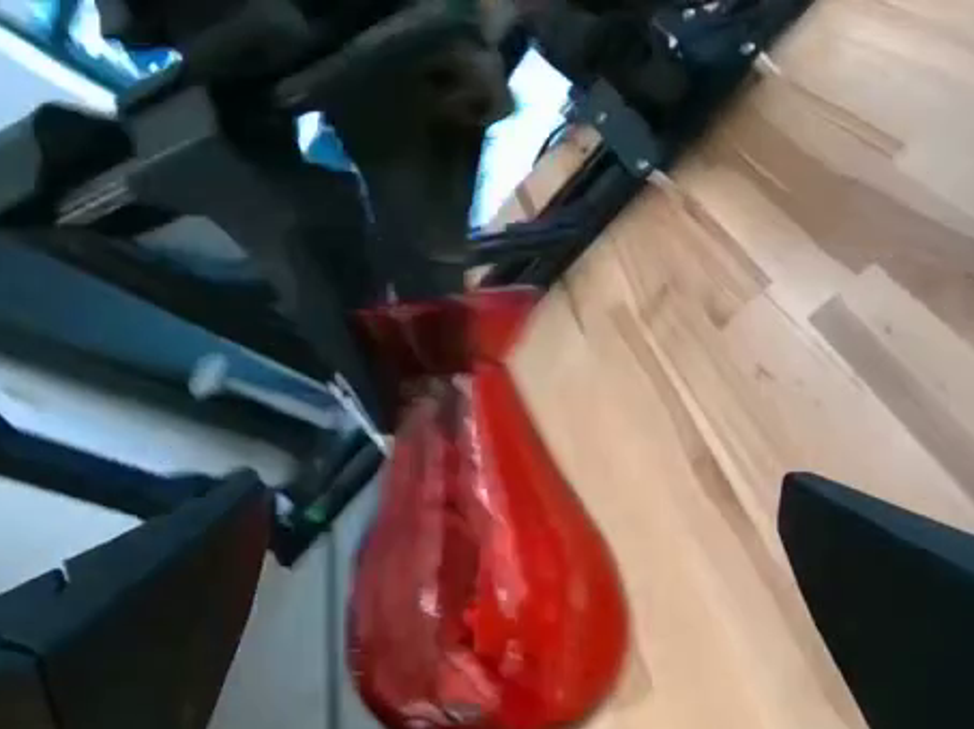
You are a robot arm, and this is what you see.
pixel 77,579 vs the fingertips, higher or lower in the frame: lower
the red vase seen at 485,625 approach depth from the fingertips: 0.021 meters
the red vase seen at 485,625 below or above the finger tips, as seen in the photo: below
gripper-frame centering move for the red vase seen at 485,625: 0.006 meters left; 0.040 meters down
